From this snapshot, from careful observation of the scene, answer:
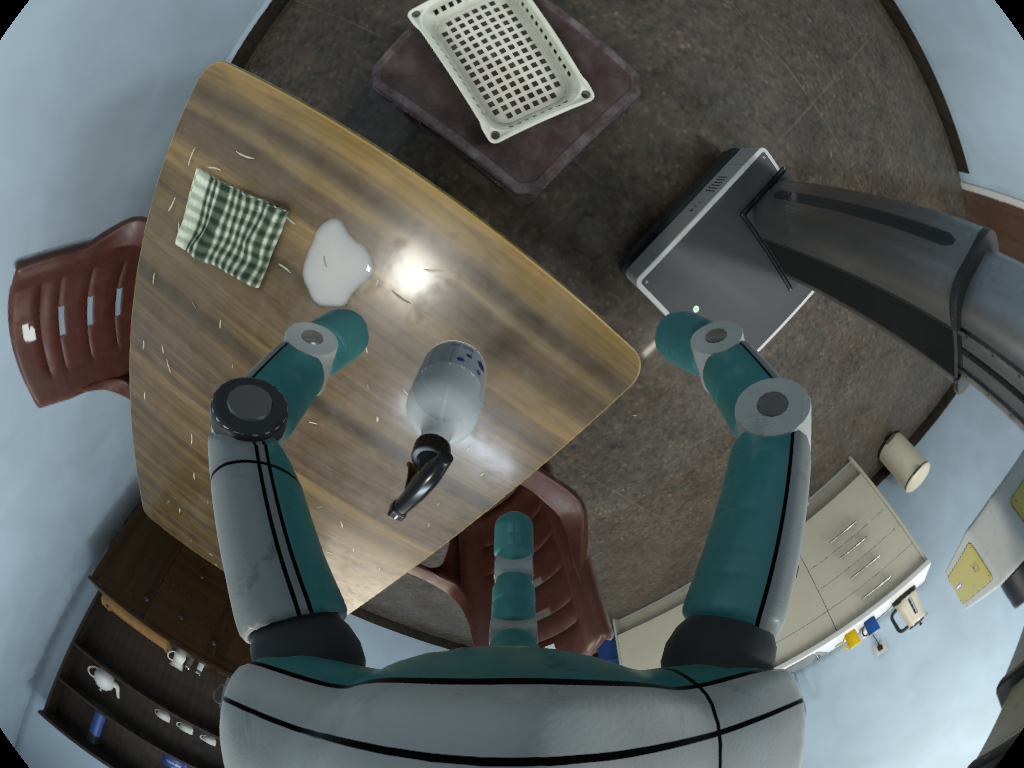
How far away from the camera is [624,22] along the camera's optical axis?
0.710 m

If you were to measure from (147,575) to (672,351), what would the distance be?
8.460 feet

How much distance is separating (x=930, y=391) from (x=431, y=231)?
313.8 cm

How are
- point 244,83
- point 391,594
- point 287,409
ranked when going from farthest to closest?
point 391,594 → point 244,83 → point 287,409

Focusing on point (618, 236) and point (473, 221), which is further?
point (618, 236)

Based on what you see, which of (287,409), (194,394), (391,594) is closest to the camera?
(287,409)

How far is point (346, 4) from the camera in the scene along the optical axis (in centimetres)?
64.9

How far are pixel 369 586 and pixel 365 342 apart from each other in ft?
2.955

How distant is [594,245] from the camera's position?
1.099 meters

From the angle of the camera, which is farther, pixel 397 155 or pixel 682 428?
pixel 682 428

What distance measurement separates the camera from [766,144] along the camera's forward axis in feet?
2.861

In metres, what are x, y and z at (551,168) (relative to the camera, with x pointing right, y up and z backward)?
(0.067, 0.367, -0.559)

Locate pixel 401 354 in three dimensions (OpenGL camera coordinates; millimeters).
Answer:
(-143, 38, -465)

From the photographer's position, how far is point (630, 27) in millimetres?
717

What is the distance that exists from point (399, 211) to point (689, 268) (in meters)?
0.796

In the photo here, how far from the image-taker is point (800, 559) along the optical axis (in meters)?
1.564

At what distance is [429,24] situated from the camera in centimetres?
40.0

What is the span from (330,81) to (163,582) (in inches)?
99.24

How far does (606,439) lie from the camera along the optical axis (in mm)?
1491

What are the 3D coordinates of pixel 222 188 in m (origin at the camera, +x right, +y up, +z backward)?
(-0.375, 0.253, -0.331)

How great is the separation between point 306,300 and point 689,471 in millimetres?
1700

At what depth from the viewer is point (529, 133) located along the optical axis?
529 mm

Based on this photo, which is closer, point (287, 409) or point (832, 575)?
point (287, 409)
